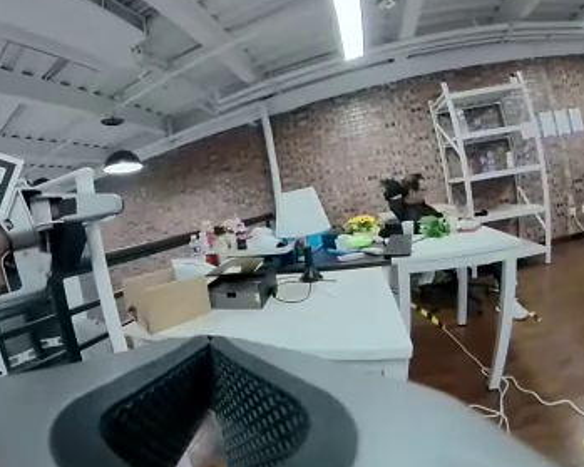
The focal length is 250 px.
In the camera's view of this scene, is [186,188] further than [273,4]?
Yes

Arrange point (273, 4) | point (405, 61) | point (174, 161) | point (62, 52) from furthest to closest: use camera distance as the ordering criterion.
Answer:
point (174, 161) → point (405, 61) → point (273, 4) → point (62, 52)

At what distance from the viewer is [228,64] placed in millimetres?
2411

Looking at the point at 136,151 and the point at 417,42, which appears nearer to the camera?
the point at 417,42

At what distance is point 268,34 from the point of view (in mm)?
2443

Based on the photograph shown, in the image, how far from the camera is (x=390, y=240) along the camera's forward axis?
149.6cm

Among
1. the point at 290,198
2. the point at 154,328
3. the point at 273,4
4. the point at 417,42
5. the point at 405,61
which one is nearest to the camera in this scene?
the point at 154,328

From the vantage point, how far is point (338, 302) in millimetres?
808

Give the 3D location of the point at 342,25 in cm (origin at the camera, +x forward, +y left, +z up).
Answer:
(176.1, -51.7, 165.9)

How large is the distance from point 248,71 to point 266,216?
75.68 inches

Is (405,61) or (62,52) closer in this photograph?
(62,52)

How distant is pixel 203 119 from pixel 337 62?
91.76 inches

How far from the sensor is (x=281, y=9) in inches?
81.80

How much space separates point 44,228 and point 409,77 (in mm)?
3953

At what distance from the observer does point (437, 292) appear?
2432 mm

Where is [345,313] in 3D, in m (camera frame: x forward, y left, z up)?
(0.724, -0.154, -0.223)

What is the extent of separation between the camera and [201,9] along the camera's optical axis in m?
1.70

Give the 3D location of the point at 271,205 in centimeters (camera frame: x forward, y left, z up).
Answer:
(373.3, 28.6, 41.7)

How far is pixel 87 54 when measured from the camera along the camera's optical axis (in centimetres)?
141.6

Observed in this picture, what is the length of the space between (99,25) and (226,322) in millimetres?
2246

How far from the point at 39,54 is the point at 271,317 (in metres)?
3.13

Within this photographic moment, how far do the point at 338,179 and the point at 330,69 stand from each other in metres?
1.43

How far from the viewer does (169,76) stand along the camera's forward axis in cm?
210.4
